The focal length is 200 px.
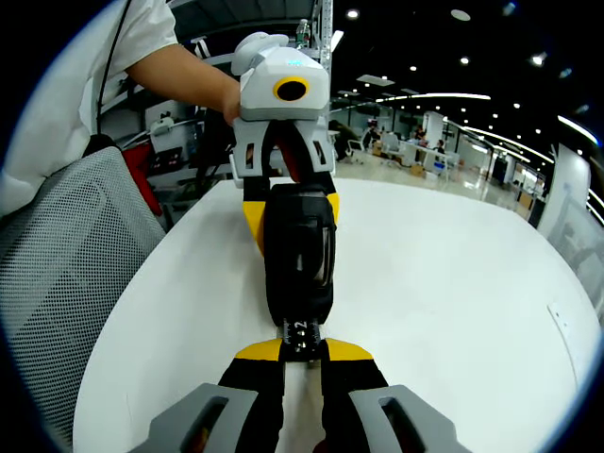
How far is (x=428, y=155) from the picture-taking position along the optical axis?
3.605 meters

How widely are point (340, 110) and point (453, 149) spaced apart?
337.1cm

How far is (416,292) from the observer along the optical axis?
170mm

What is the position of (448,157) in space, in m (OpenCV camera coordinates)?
(3.327, -1.908, 3.451)

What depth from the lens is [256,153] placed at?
162 millimetres

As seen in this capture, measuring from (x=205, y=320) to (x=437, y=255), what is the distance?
0.272 m

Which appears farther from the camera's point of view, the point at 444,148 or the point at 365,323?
the point at 444,148

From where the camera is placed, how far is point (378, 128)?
183.44 inches

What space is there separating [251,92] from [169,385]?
221 millimetres

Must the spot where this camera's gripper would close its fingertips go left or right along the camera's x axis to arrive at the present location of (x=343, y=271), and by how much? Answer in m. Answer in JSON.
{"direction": "right", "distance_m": 0.034}

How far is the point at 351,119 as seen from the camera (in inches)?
189.67

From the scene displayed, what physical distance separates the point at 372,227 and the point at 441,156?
4.702 metres

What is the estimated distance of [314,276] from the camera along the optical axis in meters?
0.122

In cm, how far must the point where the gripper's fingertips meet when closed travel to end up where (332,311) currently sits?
3.4

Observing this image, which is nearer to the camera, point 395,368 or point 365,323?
point 395,368

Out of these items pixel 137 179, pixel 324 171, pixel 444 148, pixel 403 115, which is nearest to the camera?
pixel 324 171

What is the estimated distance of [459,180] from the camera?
3444 mm

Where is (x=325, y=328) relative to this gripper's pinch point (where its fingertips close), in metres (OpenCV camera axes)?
(0.011, 0.006, 0.015)

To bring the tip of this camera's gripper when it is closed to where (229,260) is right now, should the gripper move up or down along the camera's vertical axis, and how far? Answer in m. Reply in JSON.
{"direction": "up", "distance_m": 0.039}

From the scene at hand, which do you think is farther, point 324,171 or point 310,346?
point 324,171

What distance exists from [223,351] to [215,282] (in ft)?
0.241

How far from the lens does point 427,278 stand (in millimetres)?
185

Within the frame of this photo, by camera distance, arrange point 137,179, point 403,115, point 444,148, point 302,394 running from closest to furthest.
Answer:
point 302,394 < point 137,179 < point 444,148 < point 403,115

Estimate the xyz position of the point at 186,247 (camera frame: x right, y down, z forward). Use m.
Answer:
(-0.148, 0.010, 0.218)

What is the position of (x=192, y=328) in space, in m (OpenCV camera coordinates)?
(-0.089, 0.071, 0.129)

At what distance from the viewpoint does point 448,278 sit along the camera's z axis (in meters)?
0.184

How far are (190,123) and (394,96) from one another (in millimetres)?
5769
